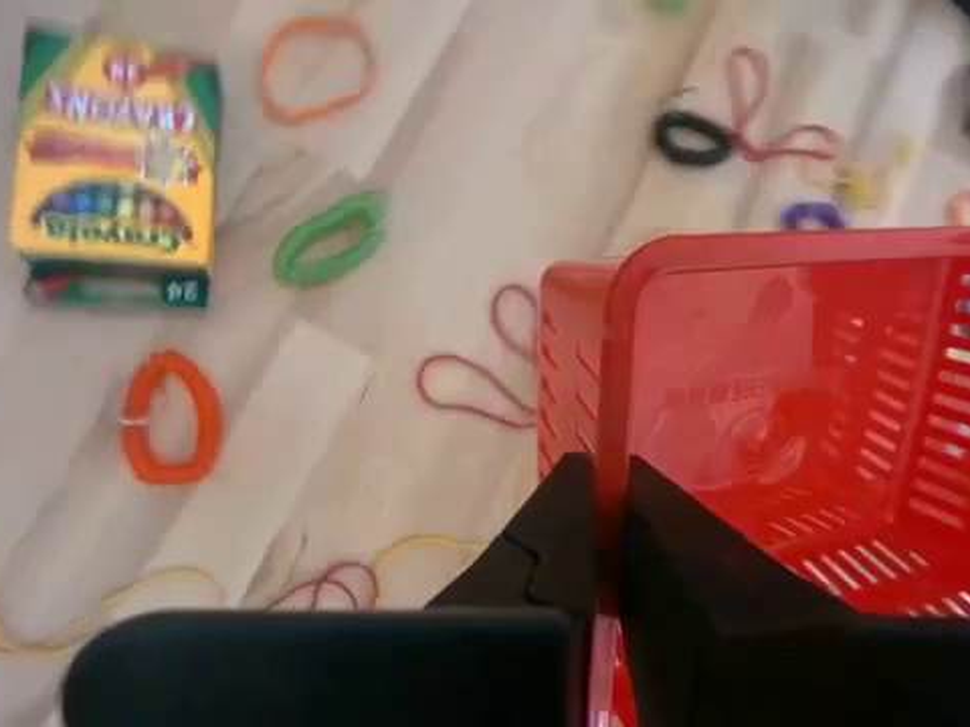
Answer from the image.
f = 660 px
Taking the red basket at (902, 390) as the fixed target, in which direction, right or left, must the mid-table crayon box at (120, 97) travel within the frame?
[a] right
[b] left
Answer: a
Measured from the camera's view, what's the offset of the mid-table crayon box at (120, 97) from the orange coil at (156, 473) in left/right, up/down and forward/back?
[a] 0.9 centimeters left; 16.3 centimeters up; 1.2 centimeters back
[b] 0.9 centimeters left; 16.3 centimeters down; 1.2 centimeters back
Answer: a
Vertically in the image, from the red basket at (902, 390) to the mid-table crayon box at (120, 97): up or down?
[a] up
[b] down
Answer: a
quick depth q: does the red basket at (902, 390) need to go farther from the cam or closer to the cam to get to the orange coil?
[a] farther
[b] closer
Answer: a
